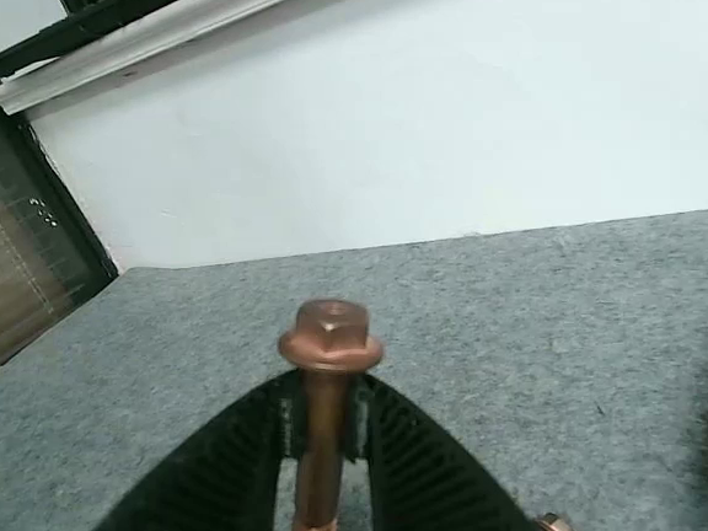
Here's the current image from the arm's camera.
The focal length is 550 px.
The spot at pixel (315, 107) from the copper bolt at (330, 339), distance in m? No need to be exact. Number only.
0.44
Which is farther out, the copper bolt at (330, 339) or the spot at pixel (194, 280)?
spot at pixel (194, 280)
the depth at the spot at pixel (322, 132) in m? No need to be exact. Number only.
0.52
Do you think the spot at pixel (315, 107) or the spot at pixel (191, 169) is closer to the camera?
spot at pixel (315, 107)
